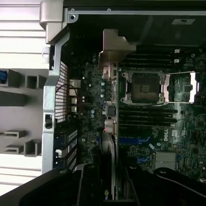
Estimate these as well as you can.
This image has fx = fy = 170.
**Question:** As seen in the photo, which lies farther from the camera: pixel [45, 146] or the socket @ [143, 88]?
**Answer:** The socket @ [143, 88].

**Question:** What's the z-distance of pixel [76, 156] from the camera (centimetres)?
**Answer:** 36.8 cm.

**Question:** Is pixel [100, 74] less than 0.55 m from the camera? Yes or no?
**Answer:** Yes.

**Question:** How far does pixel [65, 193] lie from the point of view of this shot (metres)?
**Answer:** 0.095 m.

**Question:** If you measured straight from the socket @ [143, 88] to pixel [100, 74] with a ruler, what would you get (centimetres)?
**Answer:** 9.8 cm.

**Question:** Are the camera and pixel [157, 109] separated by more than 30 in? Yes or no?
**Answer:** No.

